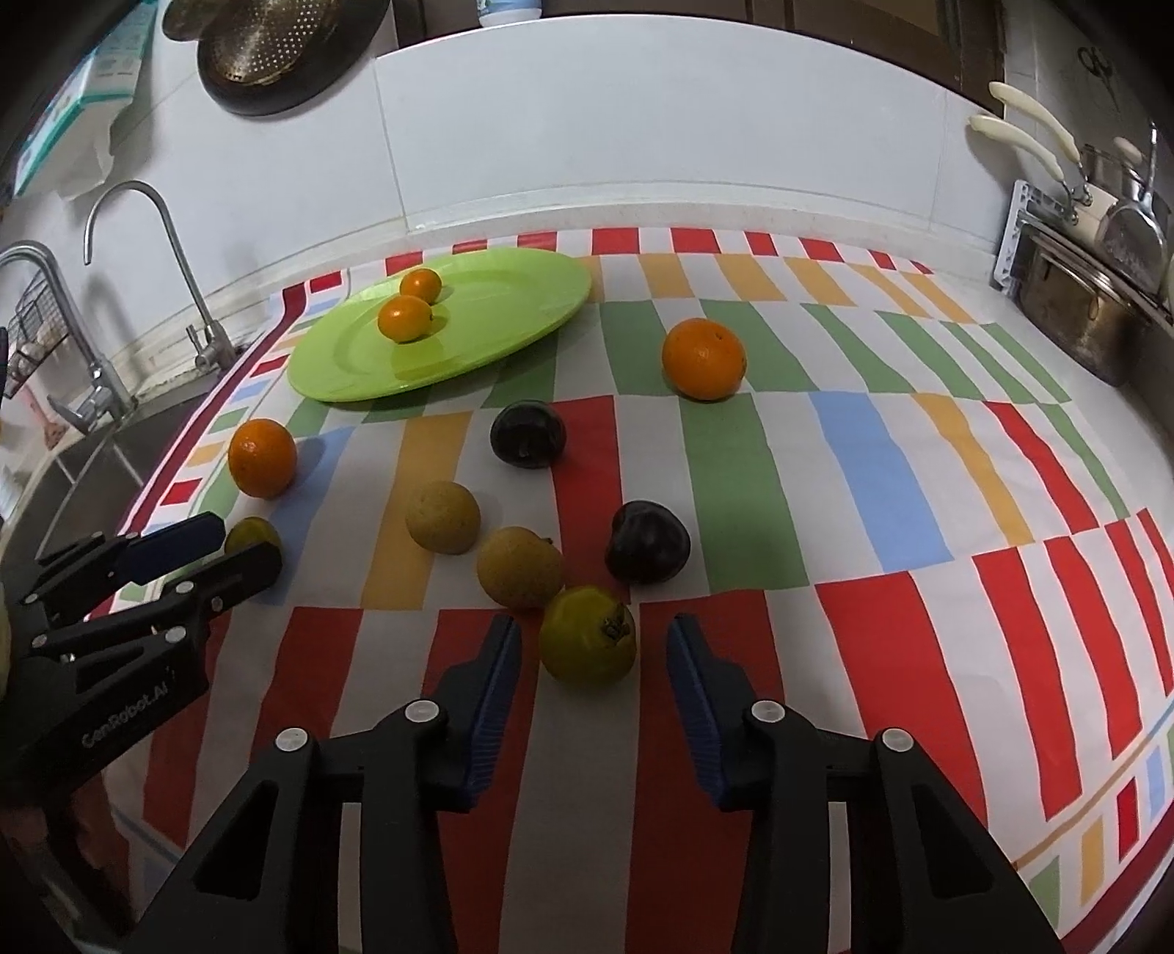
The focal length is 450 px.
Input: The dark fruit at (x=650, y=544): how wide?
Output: 2.5 centimetres
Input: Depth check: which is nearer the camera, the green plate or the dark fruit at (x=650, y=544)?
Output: the dark fruit
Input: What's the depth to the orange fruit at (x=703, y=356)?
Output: 18.9 centimetres
